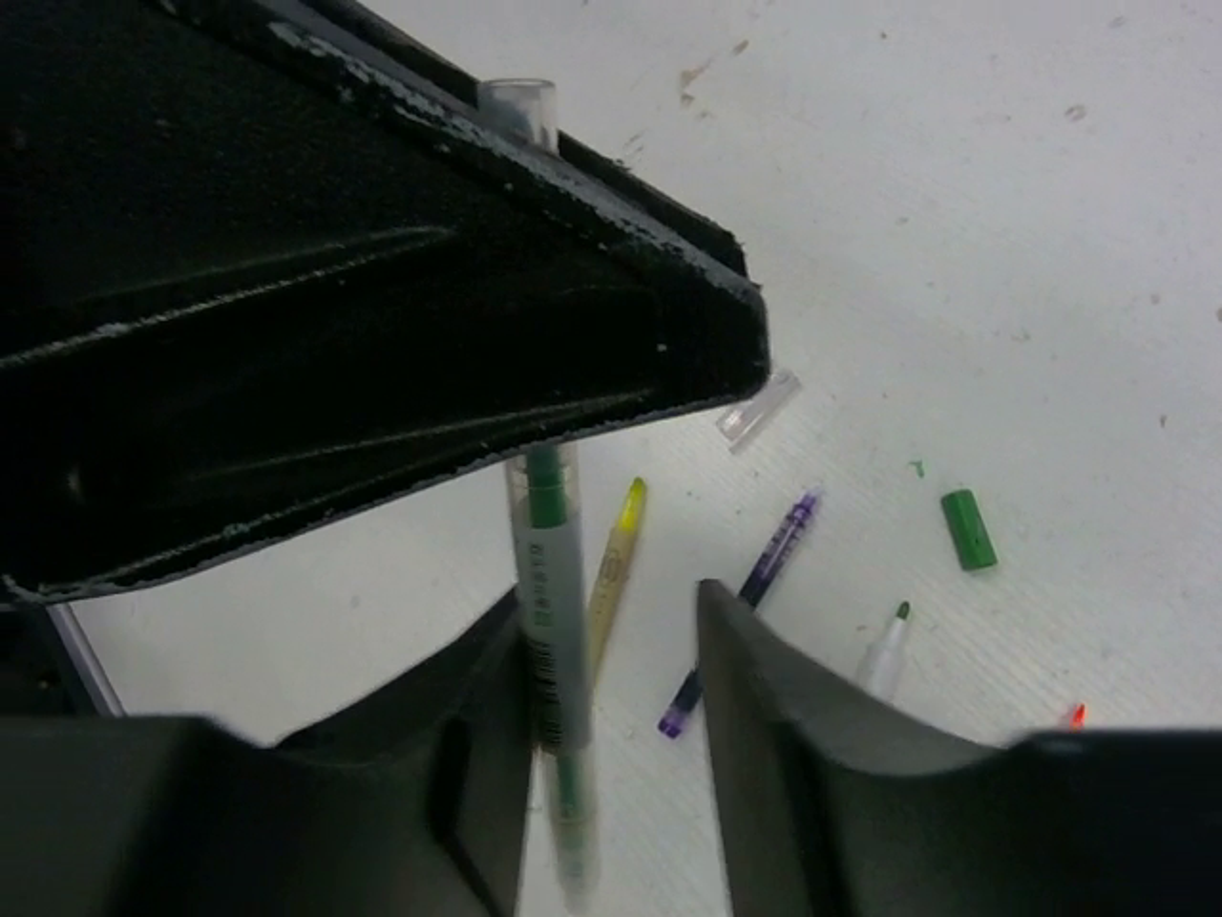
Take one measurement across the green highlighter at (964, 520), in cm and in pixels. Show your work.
Real size ~ 3.0 cm
Edge pixels: (955, 491), (980, 567)
Size in pixels = sqrt((980 - 955)**2 + (567 - 491)**2) = 80 px
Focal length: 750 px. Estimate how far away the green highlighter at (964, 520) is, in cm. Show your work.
Depth = focal length * real size / size in pixels = 750 * 3.0 / 80 = 28.1 cm
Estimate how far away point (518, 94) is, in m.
0.08
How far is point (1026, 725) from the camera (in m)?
0.27
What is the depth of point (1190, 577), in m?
0.27
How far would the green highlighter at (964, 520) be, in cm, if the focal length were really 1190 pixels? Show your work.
Depth = focal length * real size / size in pixels = 1190 * 3.0 / 80 = 44.6 cm
